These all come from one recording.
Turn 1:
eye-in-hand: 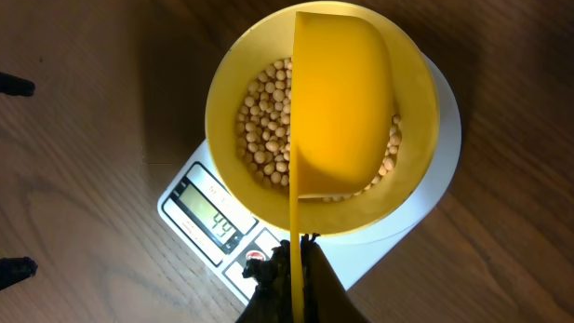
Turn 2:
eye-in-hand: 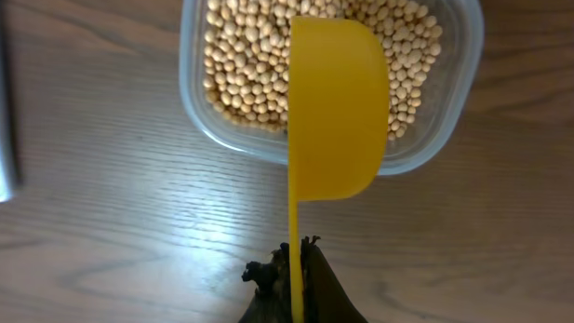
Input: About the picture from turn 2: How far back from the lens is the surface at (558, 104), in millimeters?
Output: approximately 246 millimeters
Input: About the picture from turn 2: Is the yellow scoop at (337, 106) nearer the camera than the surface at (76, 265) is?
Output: yes
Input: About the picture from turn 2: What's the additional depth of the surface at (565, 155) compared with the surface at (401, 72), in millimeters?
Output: approximately 67 millimeters
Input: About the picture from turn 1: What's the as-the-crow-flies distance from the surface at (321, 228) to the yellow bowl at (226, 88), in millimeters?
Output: approximately 93 millimeters
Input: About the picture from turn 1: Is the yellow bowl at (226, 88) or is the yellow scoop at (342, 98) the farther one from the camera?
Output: the yellow bowl
